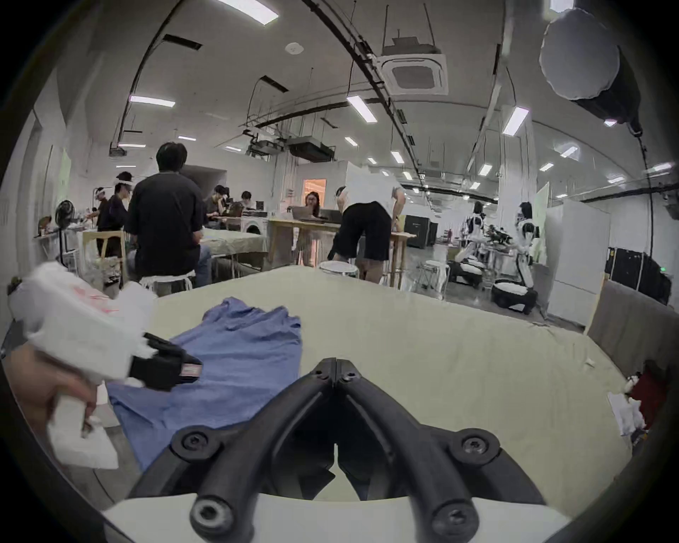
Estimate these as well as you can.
Input: Estimate the true distance between pixel <207, 280> and pixel <402, 101>. [metres] Number only.
Output: 7.12
Input: how far pixel <317, 124> from pixel <254, 162>
[metres] Number only.
Output: 2.87
Input: depth from camera for pixel <254, 162>
[metres] Number only.
Output: 6.57
Input: Quick one: depth of pixel <317, 124>? [metres] Number only.
Output: 6.54
